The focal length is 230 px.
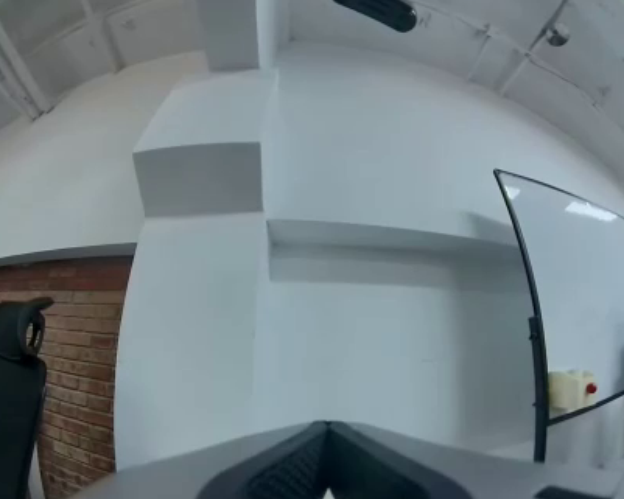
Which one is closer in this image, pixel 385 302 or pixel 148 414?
pixel 148 414

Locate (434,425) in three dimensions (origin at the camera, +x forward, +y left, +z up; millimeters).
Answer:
(590, -425, -588)

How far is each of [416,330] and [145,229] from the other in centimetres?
98.4

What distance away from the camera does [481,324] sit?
0.778 meters

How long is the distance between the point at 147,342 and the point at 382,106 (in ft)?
4.517

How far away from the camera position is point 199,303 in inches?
23.00

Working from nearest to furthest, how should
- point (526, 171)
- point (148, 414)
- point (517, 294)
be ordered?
1. point (148, 414)
2. point (517, 294)
3. point (526, 171)

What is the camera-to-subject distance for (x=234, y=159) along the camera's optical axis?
665 mm

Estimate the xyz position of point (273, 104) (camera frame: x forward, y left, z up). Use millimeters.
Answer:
(834, 144, 533)

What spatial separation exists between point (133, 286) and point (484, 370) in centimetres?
125.8

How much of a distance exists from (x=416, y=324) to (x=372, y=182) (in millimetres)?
542

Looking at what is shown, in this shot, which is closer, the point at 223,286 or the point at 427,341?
the point at 223,286

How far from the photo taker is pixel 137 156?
644 millimetres

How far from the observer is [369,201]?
80.8cm

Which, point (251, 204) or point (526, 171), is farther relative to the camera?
point (526, 171)

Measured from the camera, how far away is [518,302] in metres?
0.837

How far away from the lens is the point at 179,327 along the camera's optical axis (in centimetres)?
55.2

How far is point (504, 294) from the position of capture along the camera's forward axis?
33.48 inches

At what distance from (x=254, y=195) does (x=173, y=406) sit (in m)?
0.617

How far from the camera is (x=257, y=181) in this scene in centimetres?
69.2

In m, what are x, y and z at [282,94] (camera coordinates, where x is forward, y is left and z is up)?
(1.106, 0.150, 0.768)

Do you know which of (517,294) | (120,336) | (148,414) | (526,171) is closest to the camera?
(148,414)

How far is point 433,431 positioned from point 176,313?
90.3 centimetres
